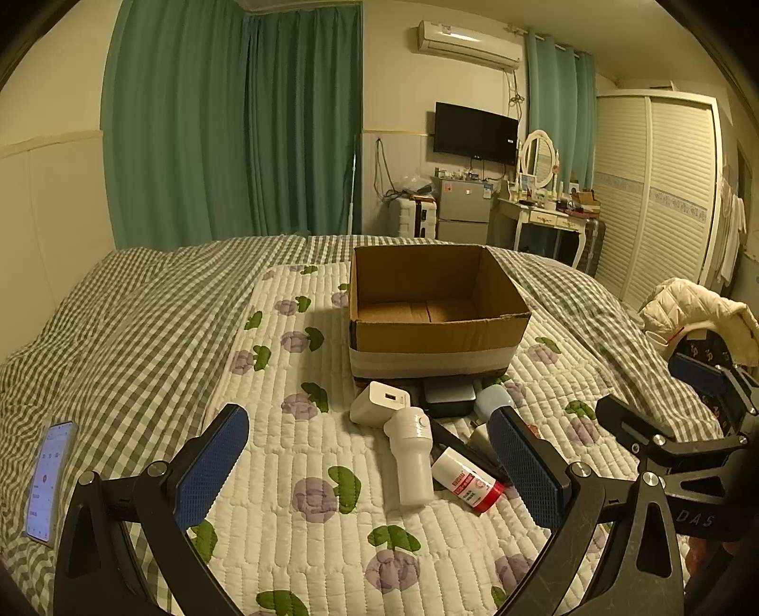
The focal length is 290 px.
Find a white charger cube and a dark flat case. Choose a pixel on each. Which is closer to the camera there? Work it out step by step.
White charger cube: at (377, 403), depth ≈ 29.1 cm
Dark flat case: at (448, 394), depth ≈ 34.0 cm
Depths: 29.1 < 34.0
Closer to the camera: white charger cube
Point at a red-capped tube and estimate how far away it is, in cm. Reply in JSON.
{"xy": [467, 481], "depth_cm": 24.0}
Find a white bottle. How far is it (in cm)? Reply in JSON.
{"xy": [412, 462], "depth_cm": 25.2}
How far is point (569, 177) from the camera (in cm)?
197.6
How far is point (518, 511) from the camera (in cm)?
22.4
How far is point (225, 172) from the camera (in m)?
1.608
